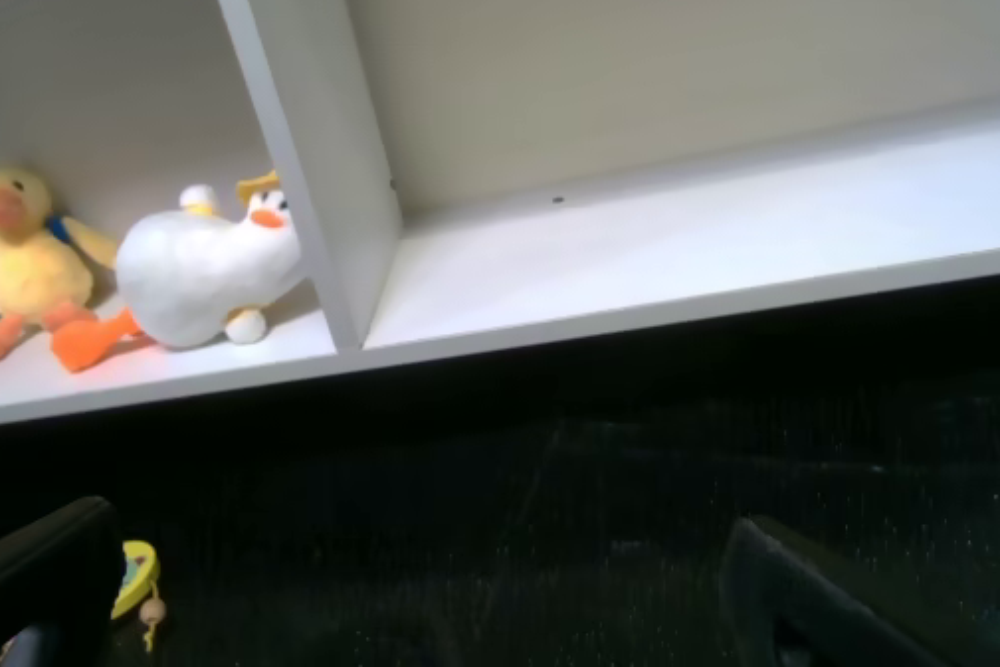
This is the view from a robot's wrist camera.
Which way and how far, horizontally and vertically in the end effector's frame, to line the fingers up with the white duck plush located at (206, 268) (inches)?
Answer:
left by 4.8in, then down by 2.6in
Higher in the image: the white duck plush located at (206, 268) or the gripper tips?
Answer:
the white duck plush located at (206, 268)
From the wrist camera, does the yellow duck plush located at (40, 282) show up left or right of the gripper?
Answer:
left
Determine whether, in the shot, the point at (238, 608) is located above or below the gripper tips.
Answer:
below
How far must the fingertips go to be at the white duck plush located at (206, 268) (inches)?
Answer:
10.8in
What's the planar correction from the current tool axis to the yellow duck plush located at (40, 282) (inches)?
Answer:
left by 10.5in, then down by 4.3in
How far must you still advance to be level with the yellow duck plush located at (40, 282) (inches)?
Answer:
12.3in
